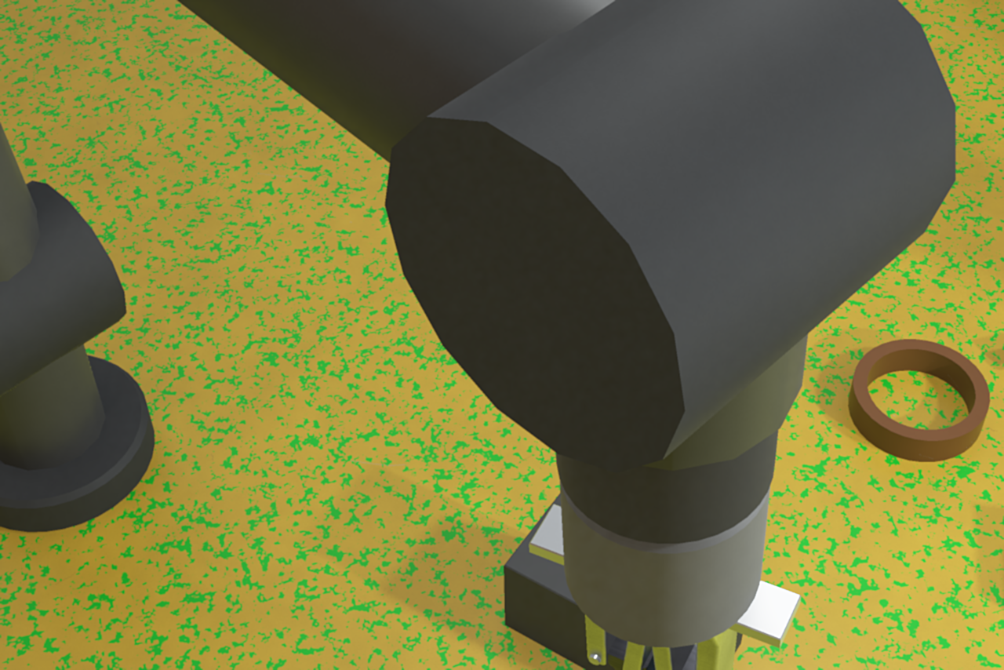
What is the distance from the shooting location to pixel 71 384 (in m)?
1.024

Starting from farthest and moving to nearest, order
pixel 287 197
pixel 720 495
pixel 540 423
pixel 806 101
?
pixel 287 197
pixel 720 495
pixel 540 423
pixel 806 101

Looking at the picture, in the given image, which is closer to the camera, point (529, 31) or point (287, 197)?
point (529, 31)

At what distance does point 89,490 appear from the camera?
41.25 inches

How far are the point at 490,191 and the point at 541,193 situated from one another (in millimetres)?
20

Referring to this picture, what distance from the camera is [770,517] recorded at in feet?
3.495

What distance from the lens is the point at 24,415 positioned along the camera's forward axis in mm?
1016

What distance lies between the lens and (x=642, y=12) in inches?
15.74

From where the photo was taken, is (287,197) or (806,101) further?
(287,197)

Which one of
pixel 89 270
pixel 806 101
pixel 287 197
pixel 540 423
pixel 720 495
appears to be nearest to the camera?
pixel 806 101

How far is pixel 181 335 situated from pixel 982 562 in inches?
23.73

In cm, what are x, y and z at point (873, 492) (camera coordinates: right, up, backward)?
(25.7, -10.9, -107.9)

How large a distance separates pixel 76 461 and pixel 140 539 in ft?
0.225

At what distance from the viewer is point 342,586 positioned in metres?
1.032

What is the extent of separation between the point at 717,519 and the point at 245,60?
103.3 cm

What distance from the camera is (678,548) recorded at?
0.488 m

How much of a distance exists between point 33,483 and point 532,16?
2.419 feet

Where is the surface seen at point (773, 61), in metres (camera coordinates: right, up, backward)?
(0.067, 0.068, -0.388)

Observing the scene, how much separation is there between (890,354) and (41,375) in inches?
23.38

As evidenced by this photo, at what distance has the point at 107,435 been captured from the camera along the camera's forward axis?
42.37 inches

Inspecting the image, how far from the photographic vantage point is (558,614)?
0.960 metres

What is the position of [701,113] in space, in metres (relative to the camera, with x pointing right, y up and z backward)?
(0.048, 0.053, -0.375)
